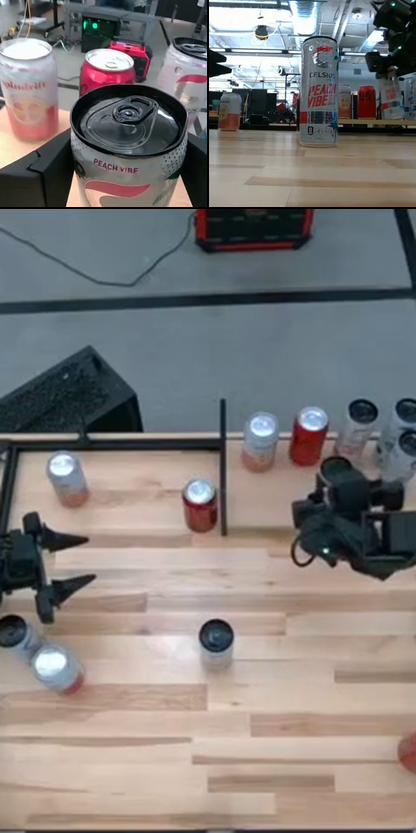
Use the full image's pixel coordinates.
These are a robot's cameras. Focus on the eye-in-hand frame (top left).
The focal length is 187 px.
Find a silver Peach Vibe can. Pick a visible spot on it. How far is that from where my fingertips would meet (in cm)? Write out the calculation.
Where the fingertips would meet: pixel (126, 136), depth ≈ 10.9 cm
Silver Peach Vibe can: pixel (127, 150), depth ≈ 7.3 cm
Forward = object depth - fingertip depth = 7.3 - 10.9 = -3.6 cm
Right of the fingertips ≈ -0.3 cm
Down from the fingertips ≈ 0.0 cm
Distance = √(forward² + right² + down²) = √((-3.6)² + (-0.3)² + 0.0²) = 3.6 cm
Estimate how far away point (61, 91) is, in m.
1.826
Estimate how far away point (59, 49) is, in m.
2.573
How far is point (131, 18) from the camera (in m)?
2.462
